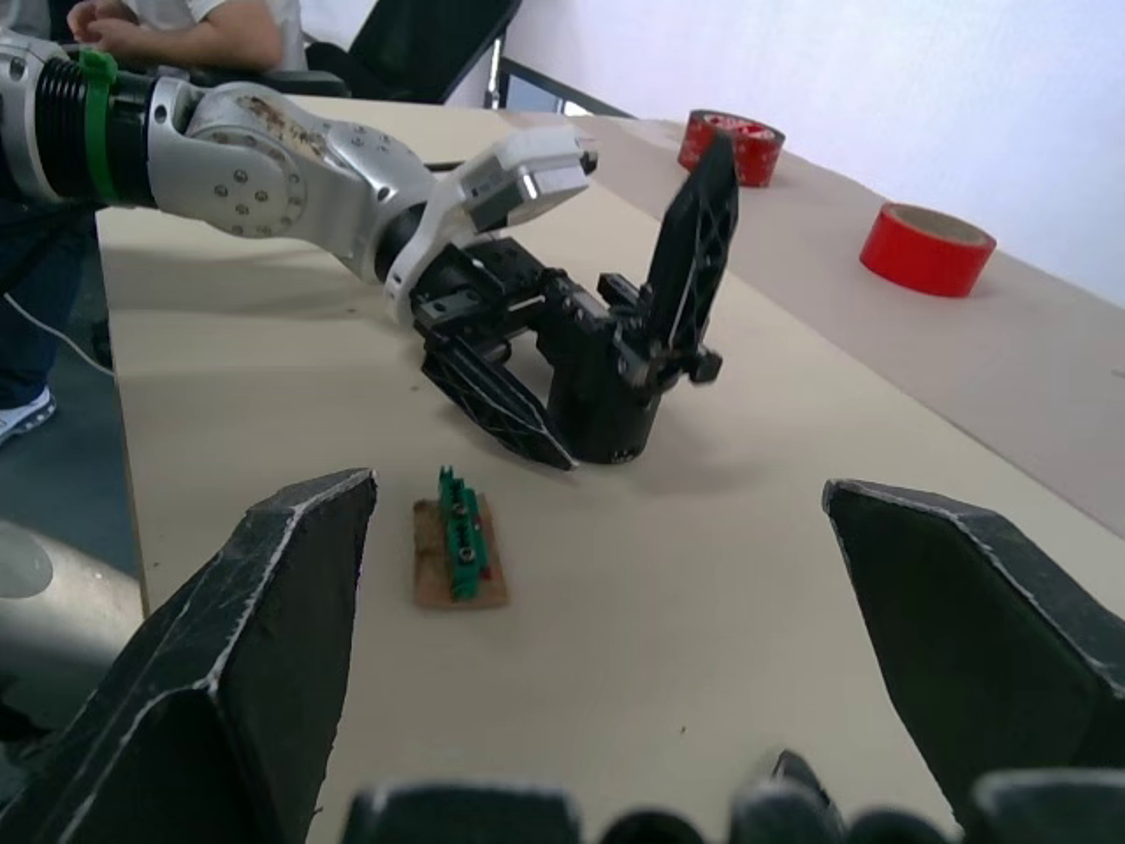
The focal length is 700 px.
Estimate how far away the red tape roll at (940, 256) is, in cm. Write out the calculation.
Real span ≈ 9.2 cm
Edges: (873, 228), (980, 273)
Span in the image = √((980 − 873)² + (273 − 228)²) = 116 px
Distance from the camera = focal length × real span ÷ span in the image = 700 × 9.2 ÷ 116 = 55.5 cm
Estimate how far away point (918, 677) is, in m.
0.08
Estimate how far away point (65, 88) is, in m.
0.28
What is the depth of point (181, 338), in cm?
30.9
